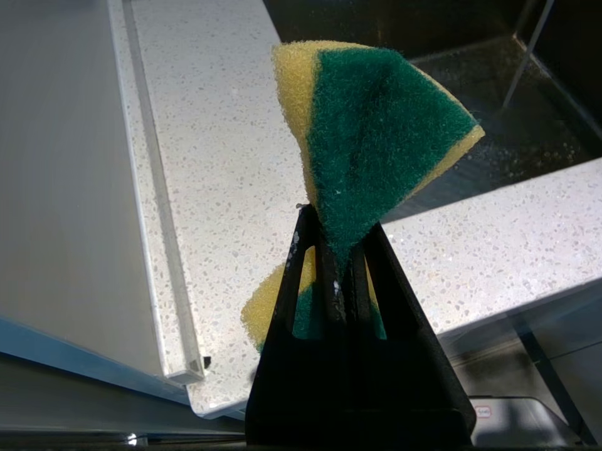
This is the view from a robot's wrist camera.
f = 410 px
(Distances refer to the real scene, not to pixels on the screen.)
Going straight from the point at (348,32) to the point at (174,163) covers 415 mm.
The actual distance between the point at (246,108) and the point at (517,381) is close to 983 mm.
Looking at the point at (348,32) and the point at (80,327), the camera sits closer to the point at (80,327).
